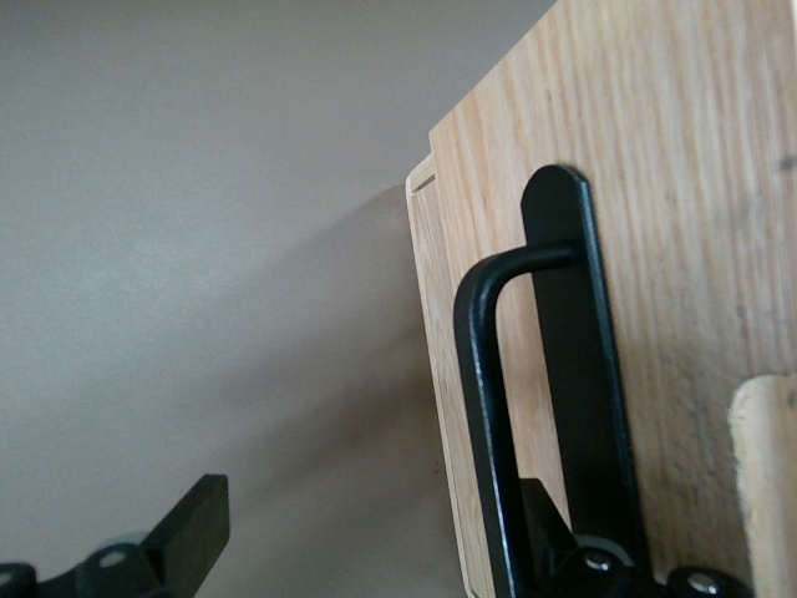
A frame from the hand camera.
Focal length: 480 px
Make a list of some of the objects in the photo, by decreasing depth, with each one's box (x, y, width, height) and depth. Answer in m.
1. black metal door handle: [455, 166, 194, 432], 0.140 m
2. wooden cabinet: [407, 0, 390, 598], 0.111 m

